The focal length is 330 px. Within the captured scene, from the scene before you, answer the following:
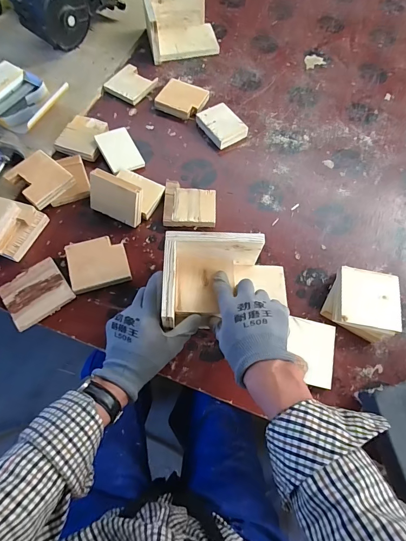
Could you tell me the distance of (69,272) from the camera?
521 mm

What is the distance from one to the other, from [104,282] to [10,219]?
0.580 feet

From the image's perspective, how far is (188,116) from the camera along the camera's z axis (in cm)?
68.2

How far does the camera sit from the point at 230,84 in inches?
28.84

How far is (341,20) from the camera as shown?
2.668 feet

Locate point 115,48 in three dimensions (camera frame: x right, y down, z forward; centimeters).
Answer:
(-20.0, -50.4, 75.6)

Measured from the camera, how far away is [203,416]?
23.57 inches

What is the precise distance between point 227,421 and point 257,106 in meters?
0.629

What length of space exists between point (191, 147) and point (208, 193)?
0.128 meters

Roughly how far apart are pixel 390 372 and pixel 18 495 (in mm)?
493

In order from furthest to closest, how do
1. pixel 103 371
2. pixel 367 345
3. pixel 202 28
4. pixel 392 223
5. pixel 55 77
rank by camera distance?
pixel 202 28 → pixel 55 77 → pixel 392 223 → pixel 367 345 → pixel 103 371

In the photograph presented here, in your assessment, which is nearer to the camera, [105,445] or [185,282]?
[185,282]

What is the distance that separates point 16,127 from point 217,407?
657 millimetres

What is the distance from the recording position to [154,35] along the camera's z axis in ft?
2.295

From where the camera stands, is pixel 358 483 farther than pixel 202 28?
No

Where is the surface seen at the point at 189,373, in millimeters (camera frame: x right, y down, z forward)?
(-20, 150, 486)

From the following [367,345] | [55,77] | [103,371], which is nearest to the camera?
[103,371]

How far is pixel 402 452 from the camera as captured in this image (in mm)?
426

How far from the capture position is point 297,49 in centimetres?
78.4

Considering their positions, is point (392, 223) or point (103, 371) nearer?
point (103, 371)

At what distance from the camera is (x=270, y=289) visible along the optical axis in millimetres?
522

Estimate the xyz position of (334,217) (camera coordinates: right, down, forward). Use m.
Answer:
(0.239, -0.097, 0.605)

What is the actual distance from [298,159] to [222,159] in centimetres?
14.9
